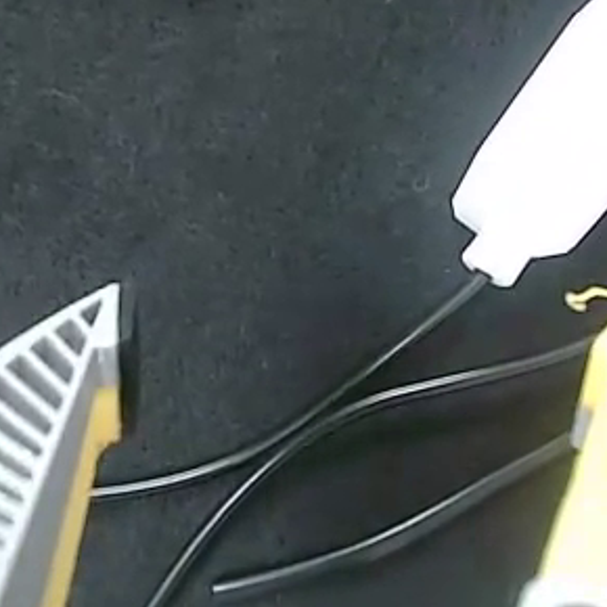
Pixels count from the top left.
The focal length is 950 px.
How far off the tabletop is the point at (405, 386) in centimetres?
0.0 centimeters
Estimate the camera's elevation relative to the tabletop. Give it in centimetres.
18.7 centimeters
